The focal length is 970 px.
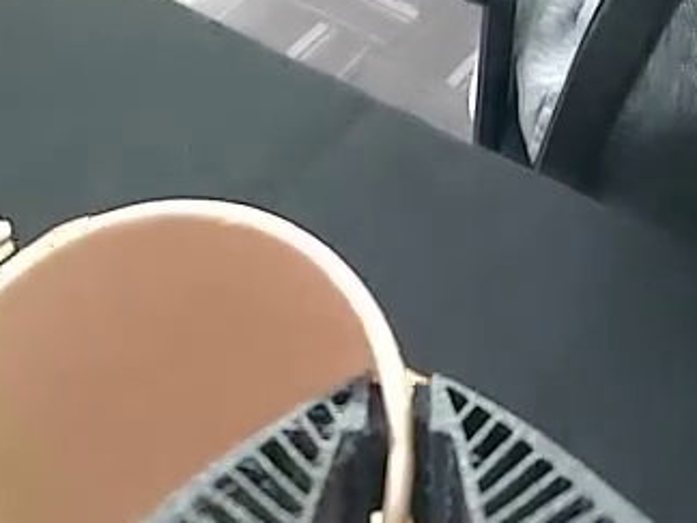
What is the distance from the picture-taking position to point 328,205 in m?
0.448

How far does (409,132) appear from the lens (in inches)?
18.53

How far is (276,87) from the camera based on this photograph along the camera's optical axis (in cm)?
49.0

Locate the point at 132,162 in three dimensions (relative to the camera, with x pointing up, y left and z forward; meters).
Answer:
(0.046, 0.099, 0.465)

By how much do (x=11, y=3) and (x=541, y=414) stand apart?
347mm

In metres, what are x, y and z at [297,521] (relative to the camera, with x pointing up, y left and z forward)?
(-0.027, 0.005, 0.103)

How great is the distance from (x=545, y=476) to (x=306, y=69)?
412mm

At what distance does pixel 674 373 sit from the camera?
0.393m

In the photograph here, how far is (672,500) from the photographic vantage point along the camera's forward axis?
0.364 meters

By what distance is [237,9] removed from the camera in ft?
5.165

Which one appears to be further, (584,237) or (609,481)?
(584,237)

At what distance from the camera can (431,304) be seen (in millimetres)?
416

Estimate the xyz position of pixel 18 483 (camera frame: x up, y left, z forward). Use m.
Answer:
(-0.038, 0.056, 0.175)

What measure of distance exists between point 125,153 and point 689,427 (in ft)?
0.917

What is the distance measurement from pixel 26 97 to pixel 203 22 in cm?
9.5

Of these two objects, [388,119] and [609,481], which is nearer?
[609,481]

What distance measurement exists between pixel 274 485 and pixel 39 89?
0.422 meters

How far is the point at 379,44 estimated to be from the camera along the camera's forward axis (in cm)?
152.2

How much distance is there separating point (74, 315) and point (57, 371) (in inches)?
0.43

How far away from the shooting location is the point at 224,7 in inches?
62.12
